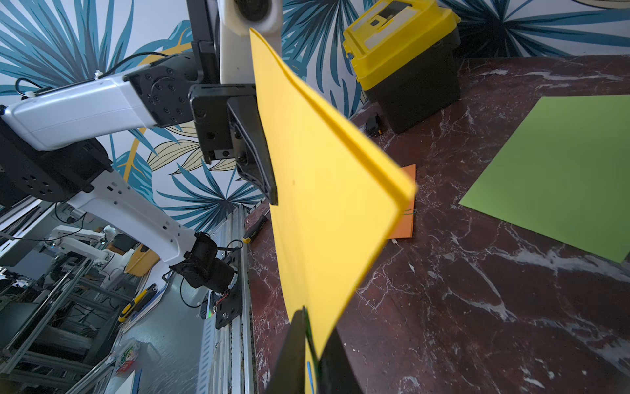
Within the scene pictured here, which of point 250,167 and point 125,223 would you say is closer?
point 250,167

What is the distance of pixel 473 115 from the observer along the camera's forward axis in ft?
1.337

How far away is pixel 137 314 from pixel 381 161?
1013 mm

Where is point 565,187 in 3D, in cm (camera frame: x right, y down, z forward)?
(30.4, -0.7, 26.1)

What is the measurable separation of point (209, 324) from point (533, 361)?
21.68 inches

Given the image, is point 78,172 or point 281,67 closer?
point 281,67

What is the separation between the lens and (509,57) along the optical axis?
463 millimetres

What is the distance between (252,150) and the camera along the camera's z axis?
0.491ft

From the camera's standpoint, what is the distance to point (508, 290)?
0.240 m

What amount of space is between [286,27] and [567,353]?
0.767 meters

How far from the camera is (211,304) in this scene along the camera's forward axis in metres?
0.549

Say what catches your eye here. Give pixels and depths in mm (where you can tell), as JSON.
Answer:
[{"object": "green sheet", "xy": [563, 177], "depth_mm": 269}, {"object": "wire paperclip", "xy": [410, 211]}, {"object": "yellow sheet", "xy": [324, 187]}]

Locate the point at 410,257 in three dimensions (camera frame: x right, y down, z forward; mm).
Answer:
(149, 87, 326)

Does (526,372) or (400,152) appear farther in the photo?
(400,152)

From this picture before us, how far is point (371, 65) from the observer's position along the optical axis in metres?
0.412

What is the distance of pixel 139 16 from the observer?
526mm

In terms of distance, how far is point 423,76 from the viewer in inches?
16.46

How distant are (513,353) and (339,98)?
2.320 feet
